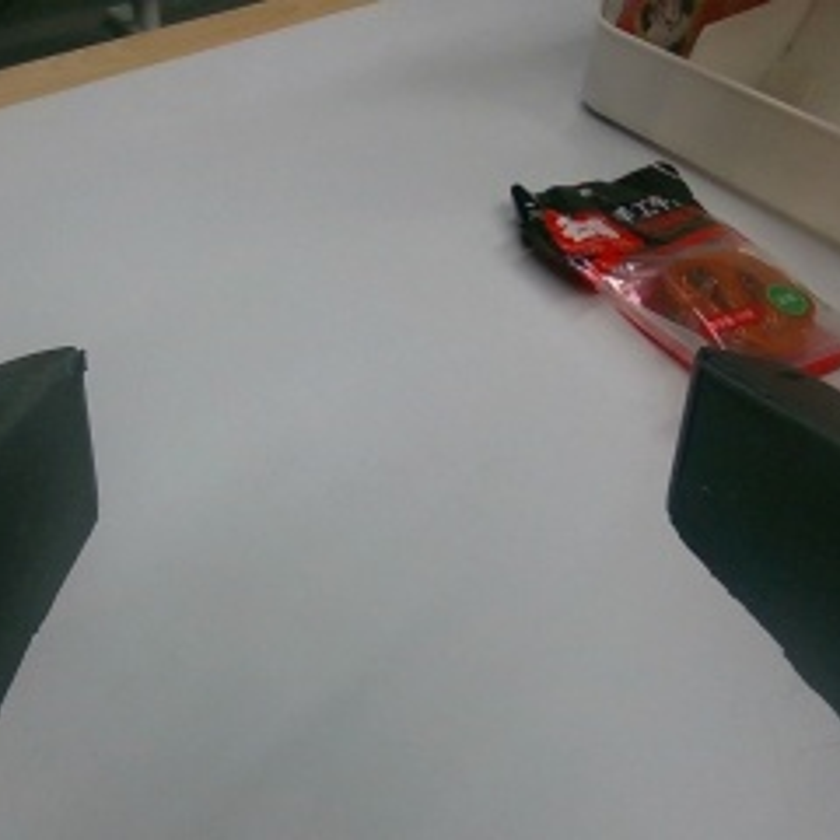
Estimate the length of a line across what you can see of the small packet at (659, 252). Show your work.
Physical size ≈ 14.5 cm
Opposite edges: (563, 185), (826, 370)
Size in the image = √((826 - 563)² + (370 - 185)²) = 322 px
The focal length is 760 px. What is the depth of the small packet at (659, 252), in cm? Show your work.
Depth = focal length · physical size / size in the image = 760 · 14.5 / 322 = 34.2 cm
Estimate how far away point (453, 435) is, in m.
0.273
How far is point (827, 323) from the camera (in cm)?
30.4
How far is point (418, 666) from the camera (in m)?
0.217
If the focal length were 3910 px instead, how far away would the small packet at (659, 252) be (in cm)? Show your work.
Depth = focal length · physical size / size in the image = 3910 · 14.5 / 322 = 176.1 cm
